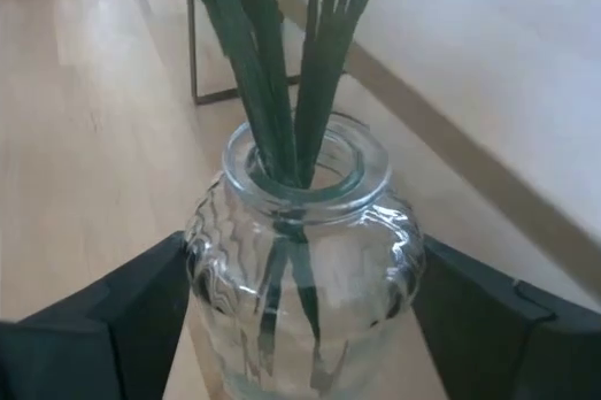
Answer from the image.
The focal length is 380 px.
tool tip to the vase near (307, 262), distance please ~25 millimeters
